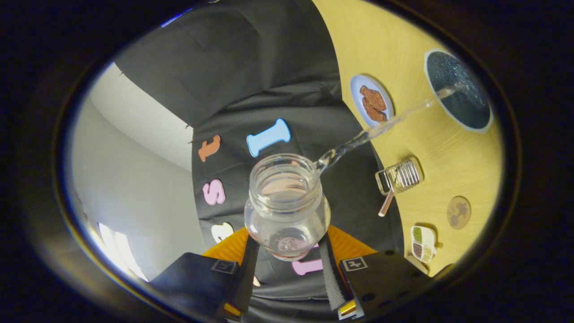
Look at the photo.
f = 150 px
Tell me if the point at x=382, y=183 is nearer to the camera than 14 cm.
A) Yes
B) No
B)
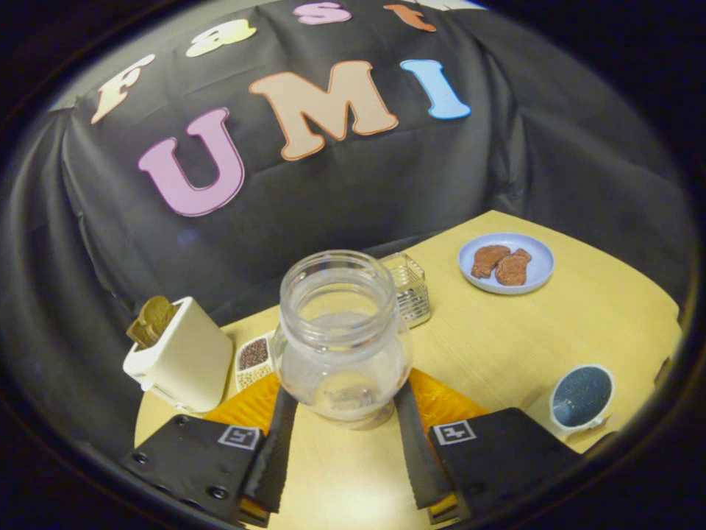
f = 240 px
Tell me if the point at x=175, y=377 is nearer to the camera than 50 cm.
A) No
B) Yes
B)
